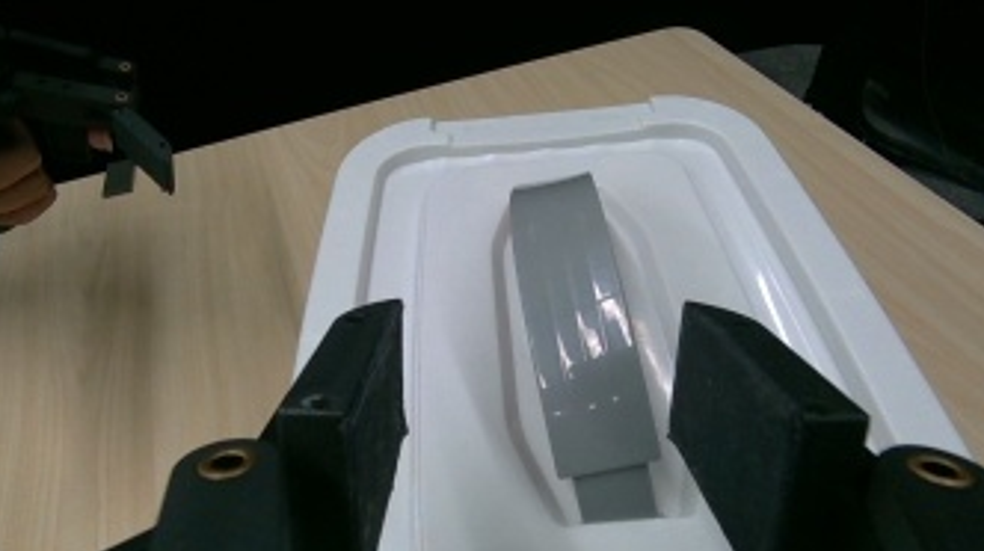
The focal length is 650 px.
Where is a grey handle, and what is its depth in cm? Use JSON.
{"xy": [576, 342], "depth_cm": 15.7}
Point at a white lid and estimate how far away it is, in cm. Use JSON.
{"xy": [419, 259], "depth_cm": 21.8}
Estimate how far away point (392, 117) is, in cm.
52.8
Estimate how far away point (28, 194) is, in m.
0.344
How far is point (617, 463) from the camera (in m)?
0.144
